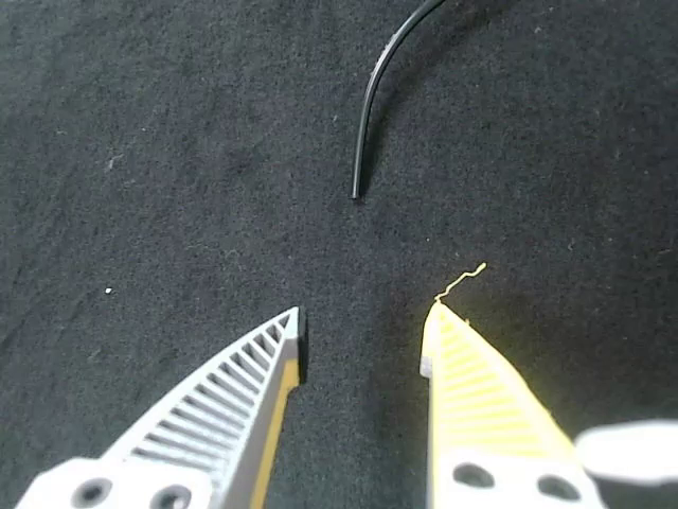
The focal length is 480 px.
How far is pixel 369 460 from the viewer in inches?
5.73

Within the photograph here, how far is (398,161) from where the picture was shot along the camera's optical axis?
165 mm

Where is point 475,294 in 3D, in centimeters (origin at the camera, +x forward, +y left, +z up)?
(14.8, -4.5, -1.4)

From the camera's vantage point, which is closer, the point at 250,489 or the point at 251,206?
the point at 250,489

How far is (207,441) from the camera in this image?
3.40 inches

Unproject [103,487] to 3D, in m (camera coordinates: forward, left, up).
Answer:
(0.075, 0.035, -0.037)

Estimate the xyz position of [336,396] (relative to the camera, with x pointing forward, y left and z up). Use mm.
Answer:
(152, -3, -46)

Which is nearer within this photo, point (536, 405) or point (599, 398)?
point (536, 405)

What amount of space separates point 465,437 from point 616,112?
0.387ft

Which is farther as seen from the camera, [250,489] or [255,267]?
[255,267]

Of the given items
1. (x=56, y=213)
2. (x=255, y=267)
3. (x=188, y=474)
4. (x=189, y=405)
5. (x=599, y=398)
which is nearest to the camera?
(x=188, y=474)

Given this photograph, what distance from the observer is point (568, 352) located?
13.8 centimetres

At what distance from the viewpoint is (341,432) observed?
0.15 m

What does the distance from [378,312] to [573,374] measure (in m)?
0.06

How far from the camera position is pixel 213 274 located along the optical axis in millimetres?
174

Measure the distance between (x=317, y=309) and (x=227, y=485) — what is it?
8.7 cm

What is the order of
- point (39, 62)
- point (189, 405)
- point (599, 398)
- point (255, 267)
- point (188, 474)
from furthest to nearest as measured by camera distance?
point (39, 62)
point (255, 267)
point (599, 398)
point (189, 405)
point (188, 474)

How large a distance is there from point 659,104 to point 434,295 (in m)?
0.09

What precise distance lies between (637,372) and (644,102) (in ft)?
0.27

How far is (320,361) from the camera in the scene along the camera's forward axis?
0.512 feet

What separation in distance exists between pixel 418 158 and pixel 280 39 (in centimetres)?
7.6

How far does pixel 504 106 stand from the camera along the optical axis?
0.16 metres

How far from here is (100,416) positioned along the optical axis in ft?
0.56
